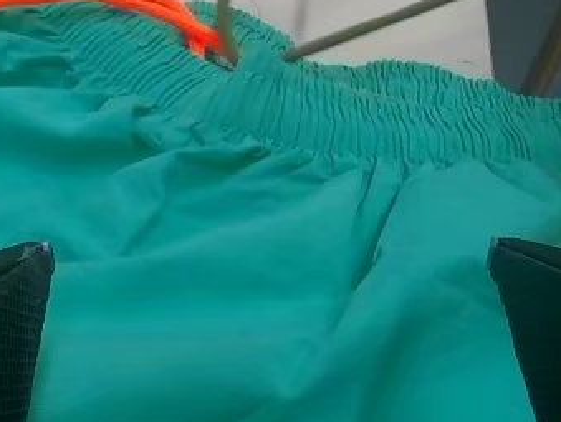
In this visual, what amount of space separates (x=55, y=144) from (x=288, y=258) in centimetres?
6.5

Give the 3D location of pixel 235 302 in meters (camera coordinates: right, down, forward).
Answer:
(-0.009, 0.017, 0.125)

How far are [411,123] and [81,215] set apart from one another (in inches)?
3.27

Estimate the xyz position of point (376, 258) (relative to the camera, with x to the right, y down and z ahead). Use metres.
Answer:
(0.019, 0.010, 0.135)

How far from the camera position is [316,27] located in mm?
239

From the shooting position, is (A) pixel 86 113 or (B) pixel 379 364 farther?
(A) pixel 86 113

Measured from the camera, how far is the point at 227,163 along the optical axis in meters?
0.154

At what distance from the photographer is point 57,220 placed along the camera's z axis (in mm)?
144

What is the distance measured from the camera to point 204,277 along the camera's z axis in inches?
5.00

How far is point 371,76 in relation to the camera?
179 millimetres

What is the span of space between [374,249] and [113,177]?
62 millimetres

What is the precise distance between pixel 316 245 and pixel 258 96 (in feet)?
0.151

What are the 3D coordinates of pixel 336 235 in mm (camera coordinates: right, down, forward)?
(11, 5, 141)

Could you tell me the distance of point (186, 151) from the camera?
152 millimetres

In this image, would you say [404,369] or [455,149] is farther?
[455,149]

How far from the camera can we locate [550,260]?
0.092 m

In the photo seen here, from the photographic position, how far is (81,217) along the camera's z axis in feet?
0.474

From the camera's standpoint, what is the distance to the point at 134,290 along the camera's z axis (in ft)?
0.405

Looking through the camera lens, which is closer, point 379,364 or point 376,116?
point 379,364

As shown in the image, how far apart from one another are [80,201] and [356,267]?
2.52 inches

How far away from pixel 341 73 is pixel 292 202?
47 mm
